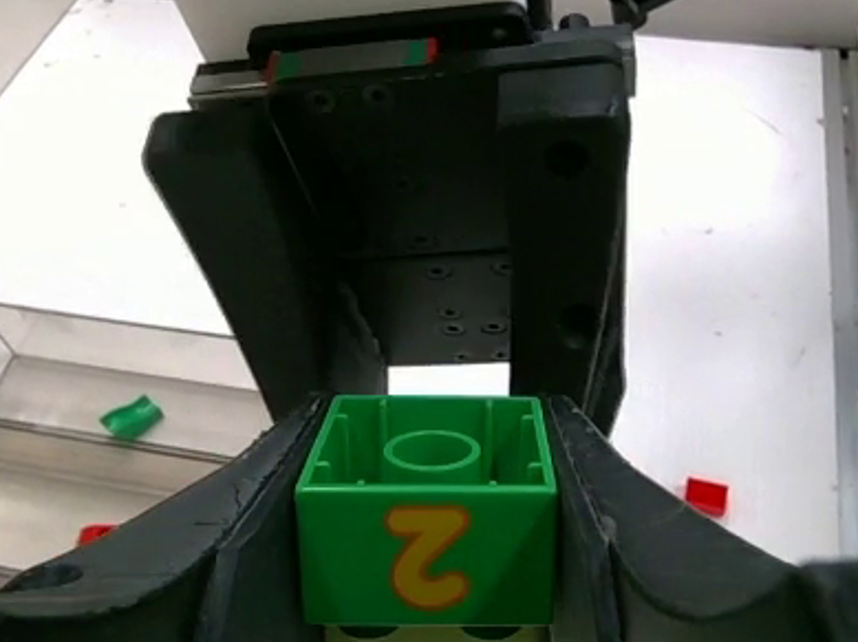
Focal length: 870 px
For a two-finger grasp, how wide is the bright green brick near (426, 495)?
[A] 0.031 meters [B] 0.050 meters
[A]
